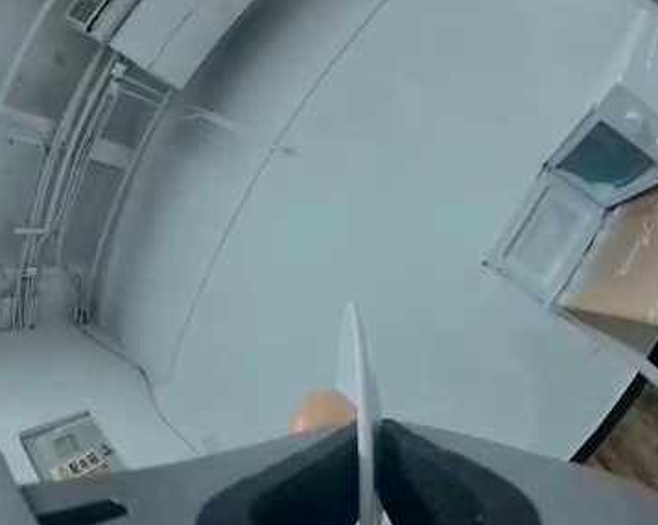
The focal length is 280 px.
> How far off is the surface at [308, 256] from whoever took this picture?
approx. 1.32 meters
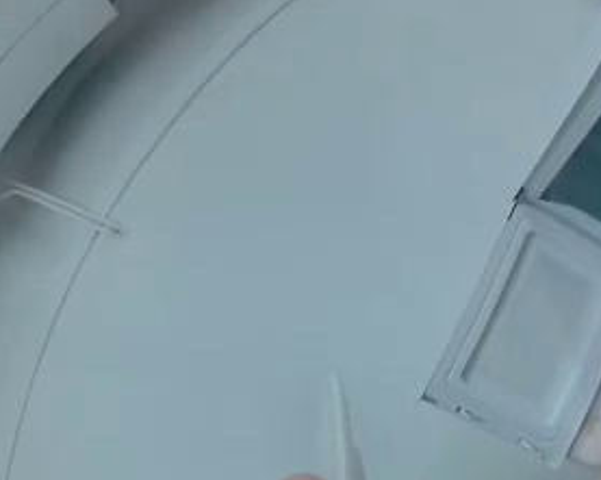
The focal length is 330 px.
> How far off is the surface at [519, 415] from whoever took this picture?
approx. 0.35 meters
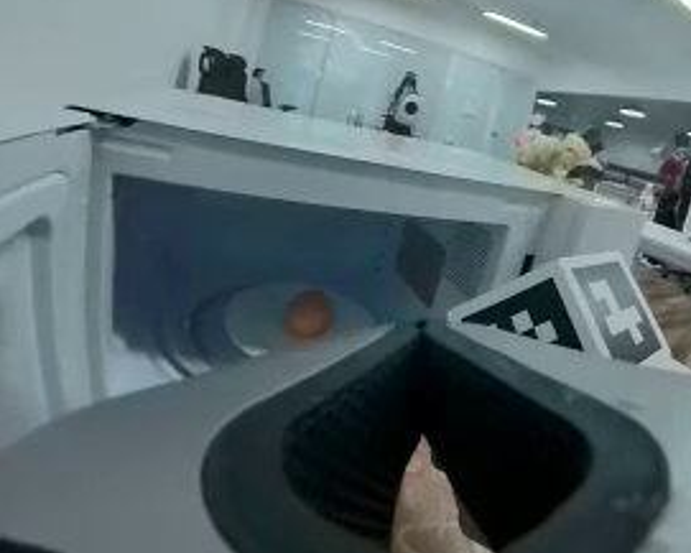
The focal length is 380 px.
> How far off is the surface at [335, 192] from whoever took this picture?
approx. 0.24 meters
